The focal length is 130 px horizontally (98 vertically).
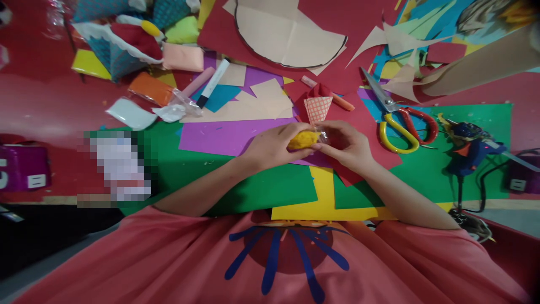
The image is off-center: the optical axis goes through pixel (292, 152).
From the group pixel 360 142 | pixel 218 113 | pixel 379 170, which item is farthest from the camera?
pixel 218 113

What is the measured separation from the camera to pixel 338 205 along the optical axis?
0.901ft

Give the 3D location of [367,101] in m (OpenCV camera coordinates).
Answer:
(0.145, -0.130, 0.259)

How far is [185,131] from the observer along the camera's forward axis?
0.254 metres

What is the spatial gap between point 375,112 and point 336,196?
0.234m

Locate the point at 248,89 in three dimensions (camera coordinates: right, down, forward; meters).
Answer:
(-0.081, -0.153, 0.249)

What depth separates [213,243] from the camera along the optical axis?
184mm

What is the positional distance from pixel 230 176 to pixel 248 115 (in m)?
0.151

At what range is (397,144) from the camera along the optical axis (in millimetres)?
270

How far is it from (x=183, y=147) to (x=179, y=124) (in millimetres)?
56

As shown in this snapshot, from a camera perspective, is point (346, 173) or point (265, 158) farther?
point (346, 173)

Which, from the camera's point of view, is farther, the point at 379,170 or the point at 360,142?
the point at 379,170

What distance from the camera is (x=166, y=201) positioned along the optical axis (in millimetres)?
216

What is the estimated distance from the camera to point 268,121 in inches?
10.00

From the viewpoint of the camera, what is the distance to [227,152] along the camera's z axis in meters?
0.254

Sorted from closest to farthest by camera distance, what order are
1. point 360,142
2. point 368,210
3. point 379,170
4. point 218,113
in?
point 360,142 < point 379,170 < point 218,113 < point 368,210

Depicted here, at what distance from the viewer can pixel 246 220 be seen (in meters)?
0.253

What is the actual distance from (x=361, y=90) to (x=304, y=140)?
0.186 m

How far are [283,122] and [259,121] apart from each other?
46 mm

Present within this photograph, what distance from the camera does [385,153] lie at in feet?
0.874

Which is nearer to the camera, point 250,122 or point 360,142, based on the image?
point 360,142

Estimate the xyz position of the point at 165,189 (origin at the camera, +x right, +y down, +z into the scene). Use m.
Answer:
(-0.246, 0.097, 0.261)

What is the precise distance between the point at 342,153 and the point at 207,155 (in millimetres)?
243
